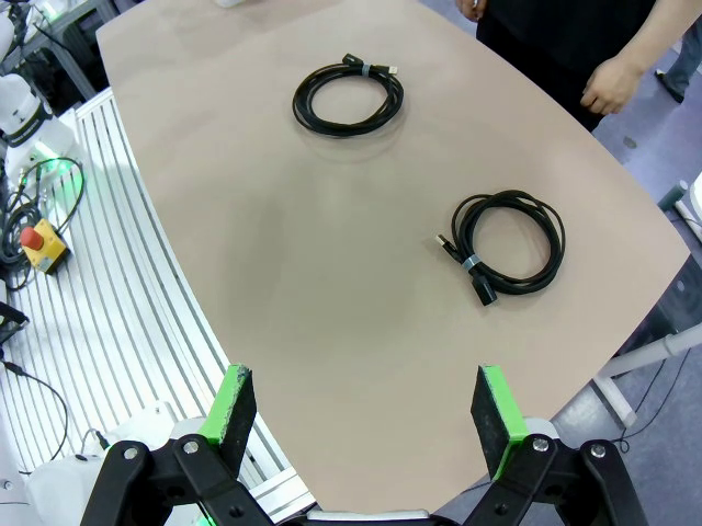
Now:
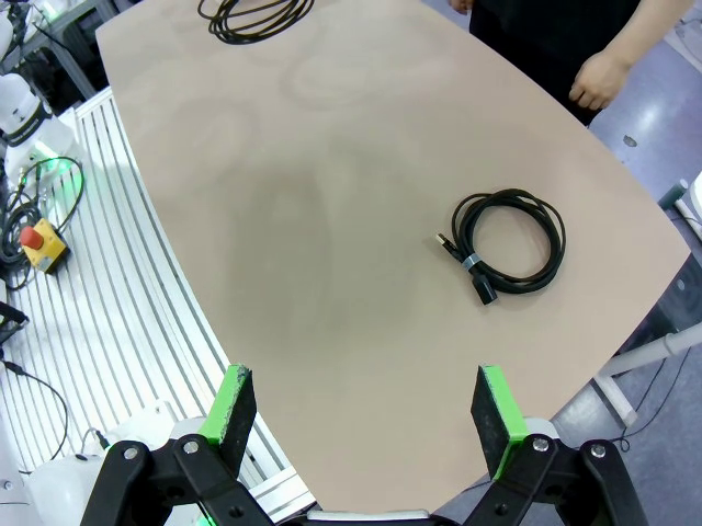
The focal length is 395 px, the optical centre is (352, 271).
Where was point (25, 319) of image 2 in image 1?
[25, 319]
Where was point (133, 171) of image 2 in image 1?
[133, 171]
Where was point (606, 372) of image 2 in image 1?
[605, 372]
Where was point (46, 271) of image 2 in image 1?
[46, 271]
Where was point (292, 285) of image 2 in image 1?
[292, 286]
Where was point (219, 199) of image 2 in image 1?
[220, 200]
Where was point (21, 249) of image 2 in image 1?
[21, 249]
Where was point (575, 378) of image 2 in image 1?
[574, 379]
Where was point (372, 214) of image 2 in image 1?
[372, 215]
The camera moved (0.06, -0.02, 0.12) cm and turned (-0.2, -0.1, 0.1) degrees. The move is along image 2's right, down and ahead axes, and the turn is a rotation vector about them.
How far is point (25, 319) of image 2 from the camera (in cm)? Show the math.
Match in image 1: (25, 319)
Lens distortion: too large to triangulate
Estimated depth ≈ 54.9 cm
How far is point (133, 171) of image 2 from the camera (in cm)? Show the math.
Match in image 1: (133, 171)
Lens distortion: too large to triangulate
Estimated depth ≈ 70.9 cm
